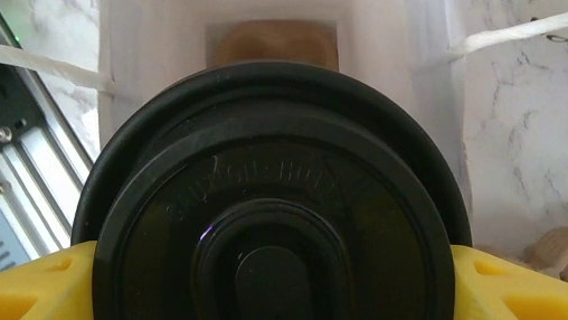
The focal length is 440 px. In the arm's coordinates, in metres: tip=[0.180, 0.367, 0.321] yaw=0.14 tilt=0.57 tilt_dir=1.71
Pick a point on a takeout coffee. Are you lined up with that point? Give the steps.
Takeout coffee: pixel (270, 199)
Where the gripper would land: (271, 268)
Error right in the picture: about 0.000 m
Error up in the picture: about 0.016 m
Picture right, in the arm's axes = (cos(yaw), sin(yaw)) = (cos(0.14), sin(0.14)) = (0.990, 0.140)
Picture up, in the arm's axes = (-sin(yaw), cos(yaw)) = (-0.140, 0.990)
Move = error right * picture right + error up * picture up = 0.000 * (0.990, 0.140) + 0.016 * (-0.140, 0.990) = (-0.002, 0.016) m
Target = tip + move = (0.180, 0.367) + (-0.002, 0.016) = (0.178, 0.383) m
Length of the move = sqrt((-0.002)^2 + 0.016^2) = 0.016 m
Lined up (within 0.02 m)? 0.016 < 0.02, so yes
